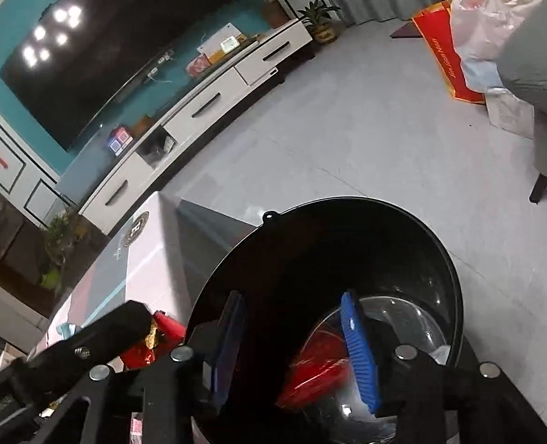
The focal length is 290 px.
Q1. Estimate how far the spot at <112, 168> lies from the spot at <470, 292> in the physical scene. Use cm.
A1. Around 195.3cm.

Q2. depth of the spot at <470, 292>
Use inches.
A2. The camera is 18.8in from the spot at <470, 292>.

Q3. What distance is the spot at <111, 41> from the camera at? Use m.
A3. 1.469m, roughly.

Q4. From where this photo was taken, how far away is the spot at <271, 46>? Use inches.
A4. It's roughly 67.5in from the lens.

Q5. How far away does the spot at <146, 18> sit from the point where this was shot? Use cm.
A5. Its depth is about 148.6cm.

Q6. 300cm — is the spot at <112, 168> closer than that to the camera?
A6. yep

